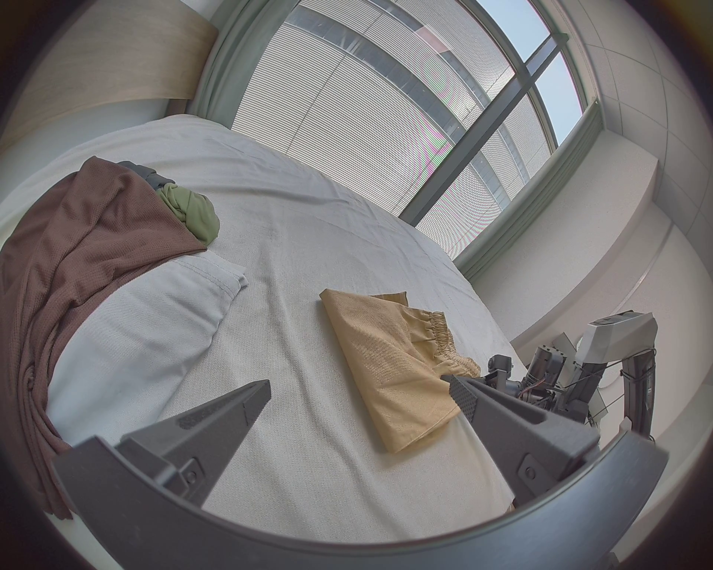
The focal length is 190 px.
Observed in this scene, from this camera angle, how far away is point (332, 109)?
2.746ft

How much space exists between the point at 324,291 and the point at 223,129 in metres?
1.027

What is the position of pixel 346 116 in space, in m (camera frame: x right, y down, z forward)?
(-0.059, -0.969, 0.880)

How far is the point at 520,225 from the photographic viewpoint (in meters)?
1.461

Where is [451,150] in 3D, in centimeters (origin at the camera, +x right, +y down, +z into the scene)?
(69.7, -99.5, 114.4)

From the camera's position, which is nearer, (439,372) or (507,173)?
(439,372)

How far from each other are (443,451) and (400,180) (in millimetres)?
1444

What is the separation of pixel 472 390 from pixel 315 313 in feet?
0.784

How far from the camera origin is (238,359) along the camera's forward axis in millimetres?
177

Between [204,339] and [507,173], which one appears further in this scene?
[507,173]

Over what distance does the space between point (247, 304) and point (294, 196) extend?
0.404m

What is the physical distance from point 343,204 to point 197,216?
591 mm

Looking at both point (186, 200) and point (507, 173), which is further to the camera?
point (507, 173)

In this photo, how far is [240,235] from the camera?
0.966 ft

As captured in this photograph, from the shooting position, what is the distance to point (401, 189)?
4.261ft

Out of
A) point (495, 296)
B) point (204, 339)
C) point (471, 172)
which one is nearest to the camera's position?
point (204, 339)

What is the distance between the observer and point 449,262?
1.327m

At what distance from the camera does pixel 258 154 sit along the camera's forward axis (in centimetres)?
62.3

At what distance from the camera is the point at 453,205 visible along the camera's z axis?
4.595ft

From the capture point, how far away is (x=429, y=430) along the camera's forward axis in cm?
19.4

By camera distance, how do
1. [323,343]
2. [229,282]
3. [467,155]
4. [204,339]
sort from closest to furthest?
[204,339]
[229,282]
[323,343]
[467,155]

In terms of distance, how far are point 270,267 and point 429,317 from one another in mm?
308

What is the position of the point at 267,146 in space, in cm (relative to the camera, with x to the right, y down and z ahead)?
(-45.4, -70.7, 79.4)
